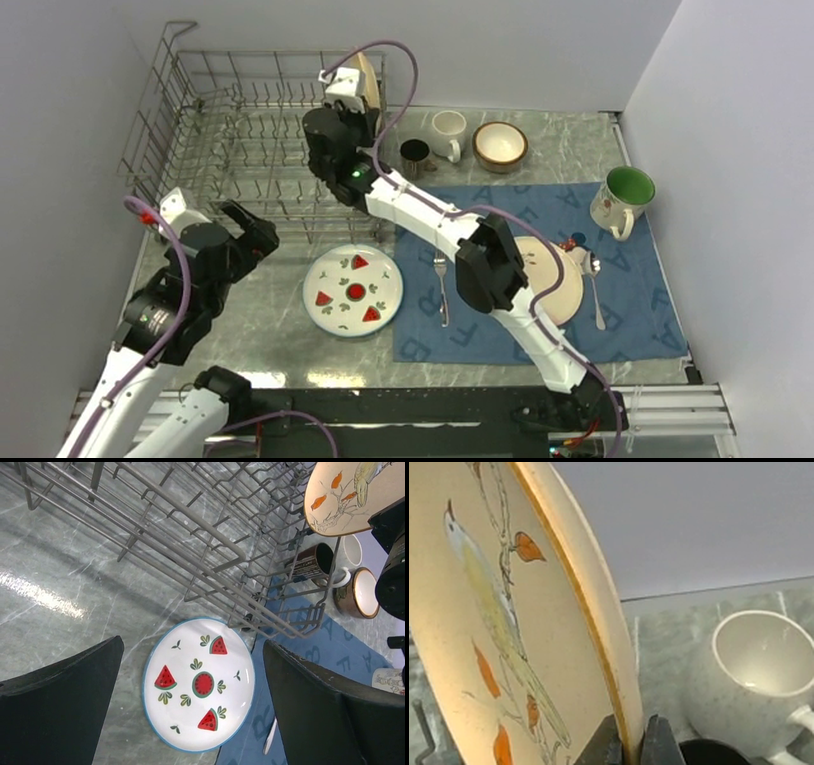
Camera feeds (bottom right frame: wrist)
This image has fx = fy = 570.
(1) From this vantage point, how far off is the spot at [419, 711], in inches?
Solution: roughly 15.9 in
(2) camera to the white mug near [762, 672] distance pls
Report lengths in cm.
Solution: roughly 42.7 cm
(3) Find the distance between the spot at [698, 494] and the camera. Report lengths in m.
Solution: roughly 0.466 m
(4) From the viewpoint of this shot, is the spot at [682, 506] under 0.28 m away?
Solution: no
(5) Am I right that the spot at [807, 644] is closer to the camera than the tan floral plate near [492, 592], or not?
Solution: no
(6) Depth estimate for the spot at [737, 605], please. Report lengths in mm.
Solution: roughly 538 mm
